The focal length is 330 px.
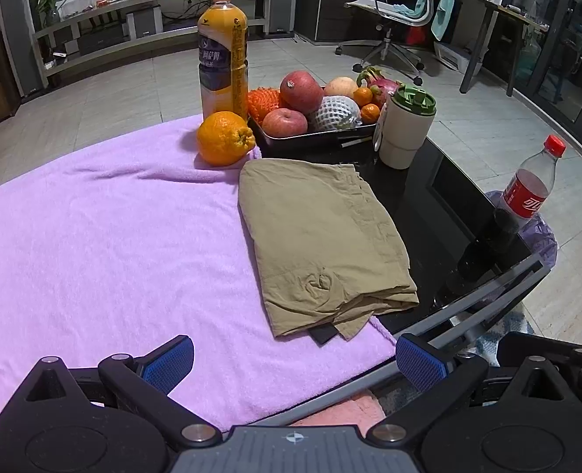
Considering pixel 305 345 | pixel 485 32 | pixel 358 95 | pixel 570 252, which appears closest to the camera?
pixel 305 345

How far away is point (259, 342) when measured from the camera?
37.6 cm

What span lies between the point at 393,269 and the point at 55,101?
233.7 cm

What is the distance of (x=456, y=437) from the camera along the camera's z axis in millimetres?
54

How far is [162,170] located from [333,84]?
39.6 centimetres

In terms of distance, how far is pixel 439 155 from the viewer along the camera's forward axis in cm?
67.4

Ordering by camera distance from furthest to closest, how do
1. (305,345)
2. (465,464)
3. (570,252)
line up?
(570,252) → (305,345) → (465,464)

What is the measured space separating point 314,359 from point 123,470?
0.341 meters

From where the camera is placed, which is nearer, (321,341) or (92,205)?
(321,341)

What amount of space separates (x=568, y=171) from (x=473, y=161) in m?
0.886

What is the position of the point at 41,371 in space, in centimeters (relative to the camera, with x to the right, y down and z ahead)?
(-8.0, 4.1, 7.4)

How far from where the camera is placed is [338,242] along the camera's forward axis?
0.438 m

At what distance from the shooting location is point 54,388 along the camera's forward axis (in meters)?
0.075

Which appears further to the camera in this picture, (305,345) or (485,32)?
(485,32)

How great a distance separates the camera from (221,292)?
16.37 inches

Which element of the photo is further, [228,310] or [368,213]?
[368,213]

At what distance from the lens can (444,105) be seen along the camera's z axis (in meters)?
1.729

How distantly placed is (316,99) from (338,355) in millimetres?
468

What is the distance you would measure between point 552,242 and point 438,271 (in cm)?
52.1

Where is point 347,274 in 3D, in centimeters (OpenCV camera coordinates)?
(7.0, 4.7, 40.0)

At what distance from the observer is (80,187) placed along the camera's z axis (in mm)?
530

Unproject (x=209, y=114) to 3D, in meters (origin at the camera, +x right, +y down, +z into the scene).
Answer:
(-0.155, -0.235, 0.583)

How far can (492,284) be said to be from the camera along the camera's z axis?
1.477 ft
